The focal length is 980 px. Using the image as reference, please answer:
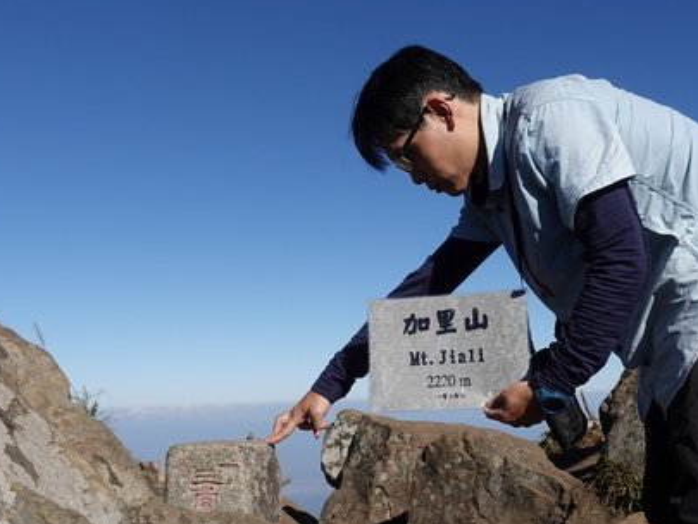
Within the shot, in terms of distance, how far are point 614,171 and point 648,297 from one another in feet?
1.41

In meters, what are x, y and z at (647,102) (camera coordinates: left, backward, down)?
(-0.92, -3.01, -0.49)

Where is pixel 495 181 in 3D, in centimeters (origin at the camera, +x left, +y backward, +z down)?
(-47, -313, -25)

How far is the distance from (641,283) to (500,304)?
1.97 m

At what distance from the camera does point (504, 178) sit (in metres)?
3.12

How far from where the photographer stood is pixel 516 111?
3027mm

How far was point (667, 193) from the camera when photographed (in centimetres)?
288

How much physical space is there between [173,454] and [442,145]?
4671 mm

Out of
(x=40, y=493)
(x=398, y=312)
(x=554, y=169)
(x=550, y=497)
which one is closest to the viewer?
(x=40, y=493)

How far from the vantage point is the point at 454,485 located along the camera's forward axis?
5.88m

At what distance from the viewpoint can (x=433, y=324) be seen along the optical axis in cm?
475

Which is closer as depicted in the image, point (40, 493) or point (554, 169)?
point (40, 493)

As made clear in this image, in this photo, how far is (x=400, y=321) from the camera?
4669 mm

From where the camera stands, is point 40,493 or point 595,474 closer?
point 40,493

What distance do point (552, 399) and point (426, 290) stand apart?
1.41 metres

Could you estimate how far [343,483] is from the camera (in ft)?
22.2

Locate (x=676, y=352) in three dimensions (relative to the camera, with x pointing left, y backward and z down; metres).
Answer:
(-0.97, -2.85, 0.27)

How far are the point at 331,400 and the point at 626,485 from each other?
8.70 feet

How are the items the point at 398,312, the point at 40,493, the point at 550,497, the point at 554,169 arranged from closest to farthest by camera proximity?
the point at 40,493 → the point at 554,169 → the point at 398,312 → the point at 550,497

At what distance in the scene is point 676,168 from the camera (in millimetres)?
2888

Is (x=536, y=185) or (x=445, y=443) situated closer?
(x=536, y=185)

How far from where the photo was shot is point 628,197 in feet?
9.14

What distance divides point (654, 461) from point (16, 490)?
195 centimetres
